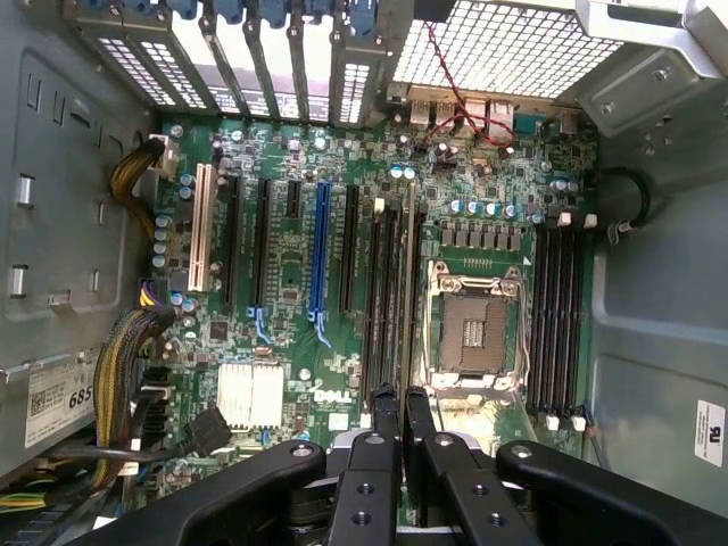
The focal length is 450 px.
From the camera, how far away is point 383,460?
101 millimetres

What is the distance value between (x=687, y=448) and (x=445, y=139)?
243 mm

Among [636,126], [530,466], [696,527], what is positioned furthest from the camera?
[636,126]

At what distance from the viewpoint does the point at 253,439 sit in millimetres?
311

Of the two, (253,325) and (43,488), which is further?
(253,325)

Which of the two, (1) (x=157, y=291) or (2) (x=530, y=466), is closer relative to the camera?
(2) (x=530, y=466)

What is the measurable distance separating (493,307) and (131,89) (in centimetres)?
28.0

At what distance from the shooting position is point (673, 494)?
24.7 cm

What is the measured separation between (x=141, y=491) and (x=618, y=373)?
33.3 cm

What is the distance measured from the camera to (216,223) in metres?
0.313

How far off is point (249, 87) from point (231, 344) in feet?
0.555

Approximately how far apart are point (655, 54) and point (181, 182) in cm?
28.4

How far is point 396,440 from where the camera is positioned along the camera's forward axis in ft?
0.377

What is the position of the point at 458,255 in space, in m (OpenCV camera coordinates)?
(0.070, -0.017, 0.328)

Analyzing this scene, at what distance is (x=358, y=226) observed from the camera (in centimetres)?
32.2

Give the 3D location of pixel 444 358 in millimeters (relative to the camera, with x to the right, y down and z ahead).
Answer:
(59, 58, 324)

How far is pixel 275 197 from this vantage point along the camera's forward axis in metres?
0.317

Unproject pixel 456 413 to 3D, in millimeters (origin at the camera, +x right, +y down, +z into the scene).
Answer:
(68, 99, 326)

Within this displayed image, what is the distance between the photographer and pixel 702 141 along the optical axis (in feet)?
0.786

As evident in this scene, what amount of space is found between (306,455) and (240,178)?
0.241m

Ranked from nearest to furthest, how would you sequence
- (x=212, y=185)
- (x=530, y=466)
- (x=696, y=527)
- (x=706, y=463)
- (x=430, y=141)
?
(x=696, y=527)
(x=530, y=466)
(x=706, y=463)
(x=212, y=185)
(x=430, y=141)

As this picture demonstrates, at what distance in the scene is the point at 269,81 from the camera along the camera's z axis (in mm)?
255
